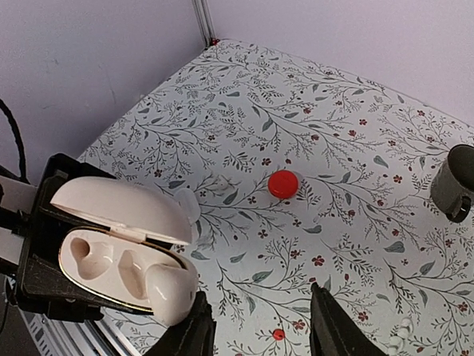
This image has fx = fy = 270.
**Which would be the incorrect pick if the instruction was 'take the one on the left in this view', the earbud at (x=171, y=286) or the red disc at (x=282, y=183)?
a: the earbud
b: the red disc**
b

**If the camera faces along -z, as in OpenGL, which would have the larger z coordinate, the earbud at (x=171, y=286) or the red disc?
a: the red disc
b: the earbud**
b

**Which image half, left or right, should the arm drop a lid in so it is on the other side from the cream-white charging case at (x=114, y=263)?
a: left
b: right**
b

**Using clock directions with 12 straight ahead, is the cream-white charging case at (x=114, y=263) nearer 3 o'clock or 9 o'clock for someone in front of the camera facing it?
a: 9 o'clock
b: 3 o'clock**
b

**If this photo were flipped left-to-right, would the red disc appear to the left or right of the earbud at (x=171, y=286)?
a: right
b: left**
b

